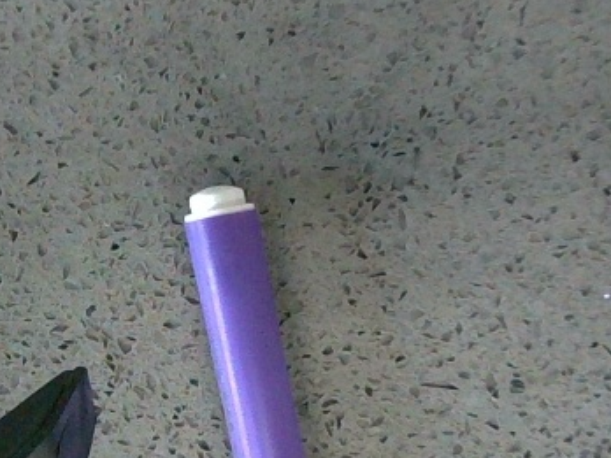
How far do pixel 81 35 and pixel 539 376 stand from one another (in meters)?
0.13

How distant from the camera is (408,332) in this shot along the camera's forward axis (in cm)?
15.5

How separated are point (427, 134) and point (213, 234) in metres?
0.05

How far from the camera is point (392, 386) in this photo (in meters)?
0.15

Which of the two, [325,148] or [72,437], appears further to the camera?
[325,148]

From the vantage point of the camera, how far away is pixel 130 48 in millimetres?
156

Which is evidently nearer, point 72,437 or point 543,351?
point 72,437

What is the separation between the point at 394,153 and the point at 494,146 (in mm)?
22

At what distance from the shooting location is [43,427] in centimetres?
8.2

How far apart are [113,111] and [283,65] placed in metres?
0.04

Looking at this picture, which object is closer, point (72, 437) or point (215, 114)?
point (72, 437)

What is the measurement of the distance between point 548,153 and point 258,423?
86mm

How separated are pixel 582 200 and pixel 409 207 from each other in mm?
38

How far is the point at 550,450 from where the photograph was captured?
0.15 meters

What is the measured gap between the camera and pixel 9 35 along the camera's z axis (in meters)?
0.16

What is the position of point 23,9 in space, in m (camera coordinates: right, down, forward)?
(-0.063, -0.049, 0.156)

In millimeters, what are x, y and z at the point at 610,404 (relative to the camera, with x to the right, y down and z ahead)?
(68, 39, 154)

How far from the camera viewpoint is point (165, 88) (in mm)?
156

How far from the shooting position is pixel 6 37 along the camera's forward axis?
0.16 metres

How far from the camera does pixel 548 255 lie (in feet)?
0.51

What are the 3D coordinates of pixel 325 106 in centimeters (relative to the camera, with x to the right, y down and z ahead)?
(0.4, -2.7, 15.5)
